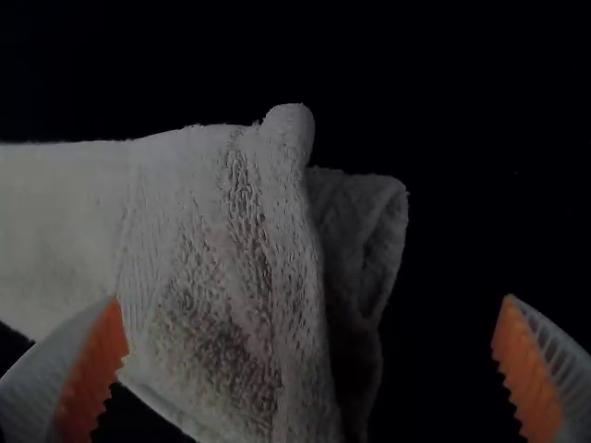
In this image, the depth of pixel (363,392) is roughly 132 mm.
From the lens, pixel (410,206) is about 148 mm away.
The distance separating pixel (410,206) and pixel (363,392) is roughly 56 mm.
